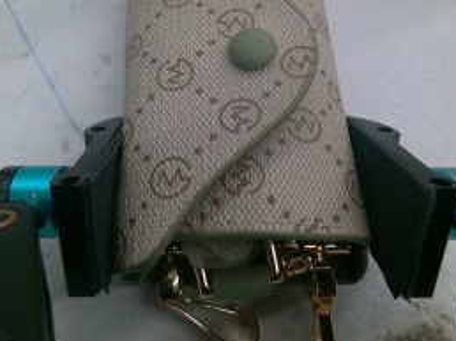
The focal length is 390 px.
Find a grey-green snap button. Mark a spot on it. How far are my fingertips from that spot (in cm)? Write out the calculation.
Where the fingertips would meet: pixel (236, 166), depth ≈ 11.4 cm
Grey-green snap button: pixel (253, 43), depth ≈ 8.4 cm
Ahead = object depth - fingertip depth = 8.4 - 11.4 = -3.0 cm
Right of the fingertips ≈ 0.1 cm
Down from the fingertips ≈ -2.9 cm
Straight-line distance = sqrt(ahead^2 + right^2 + down^2) = sqrt((-3.0)^2 + 0.1^2 + (-2.9)^2) = 4.2 cm
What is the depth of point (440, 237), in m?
0.072
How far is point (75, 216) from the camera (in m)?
0.072
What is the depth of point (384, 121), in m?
0.120
